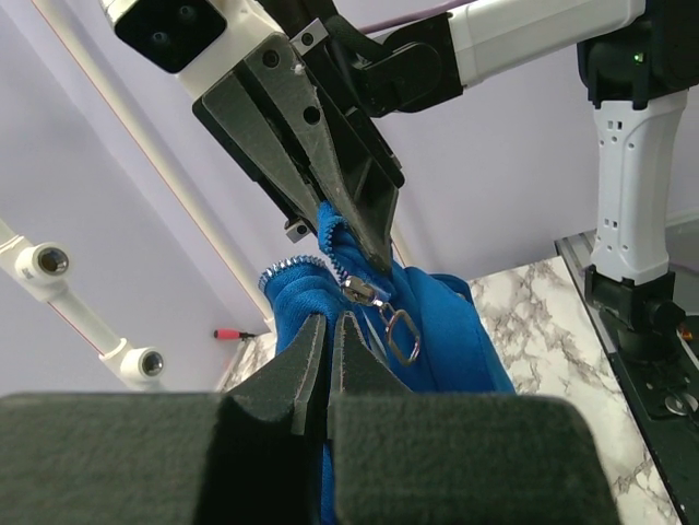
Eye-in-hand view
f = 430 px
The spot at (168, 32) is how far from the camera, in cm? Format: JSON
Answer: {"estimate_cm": 20.3}
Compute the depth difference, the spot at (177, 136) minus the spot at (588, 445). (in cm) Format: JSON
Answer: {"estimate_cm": 77.9}
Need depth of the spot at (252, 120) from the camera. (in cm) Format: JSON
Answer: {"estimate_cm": 20.6}
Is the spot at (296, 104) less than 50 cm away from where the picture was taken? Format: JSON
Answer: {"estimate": true}
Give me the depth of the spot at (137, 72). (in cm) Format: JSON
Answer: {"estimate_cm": 75.3}
